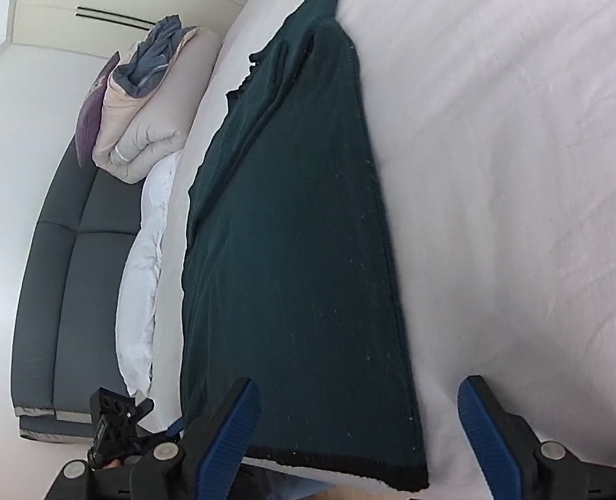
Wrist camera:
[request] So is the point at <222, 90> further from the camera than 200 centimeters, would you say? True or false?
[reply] False.
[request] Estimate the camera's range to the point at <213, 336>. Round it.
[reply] Approx. 38 centimeters.
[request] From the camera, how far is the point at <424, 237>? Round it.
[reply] Approx. 14 centimeters.
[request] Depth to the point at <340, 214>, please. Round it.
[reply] Approx. 20 centimeters.
